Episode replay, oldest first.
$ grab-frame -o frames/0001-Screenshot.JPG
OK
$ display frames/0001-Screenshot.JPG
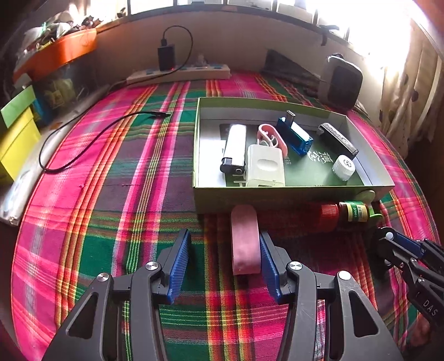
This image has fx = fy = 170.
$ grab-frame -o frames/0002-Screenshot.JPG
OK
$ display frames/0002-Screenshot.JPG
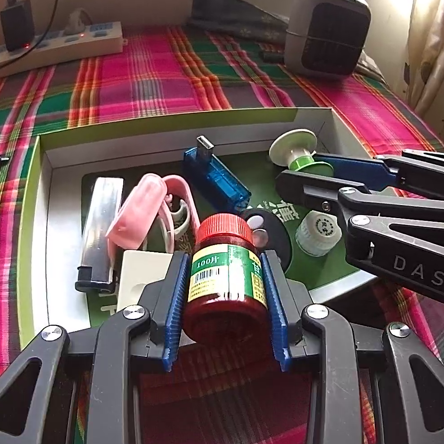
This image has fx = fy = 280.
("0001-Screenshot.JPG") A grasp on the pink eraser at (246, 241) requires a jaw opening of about 0.7 inches.
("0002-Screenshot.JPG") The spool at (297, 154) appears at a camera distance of 6.6 inches.
